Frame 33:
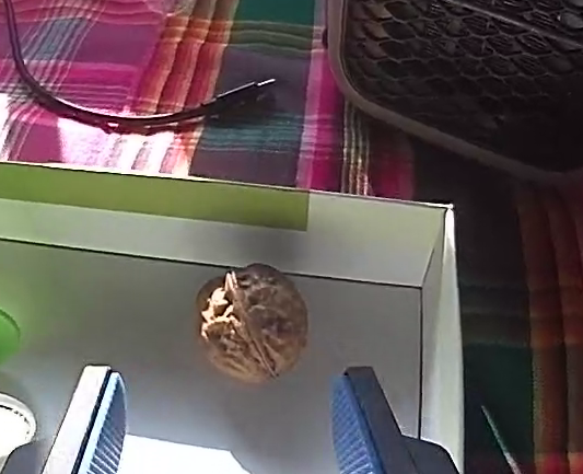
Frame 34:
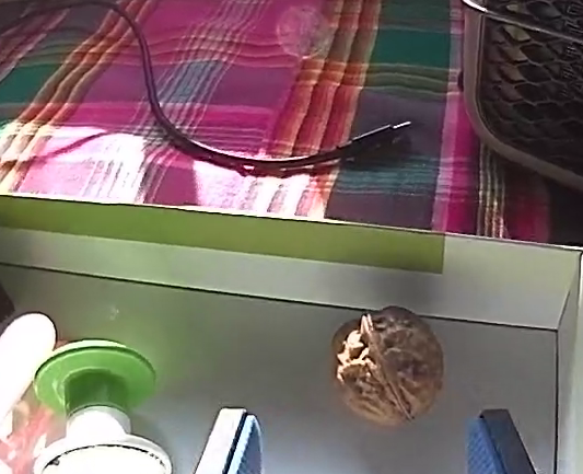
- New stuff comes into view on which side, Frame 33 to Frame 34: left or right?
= left
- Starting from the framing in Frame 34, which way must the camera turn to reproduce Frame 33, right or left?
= right
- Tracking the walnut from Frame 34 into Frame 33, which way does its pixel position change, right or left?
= left
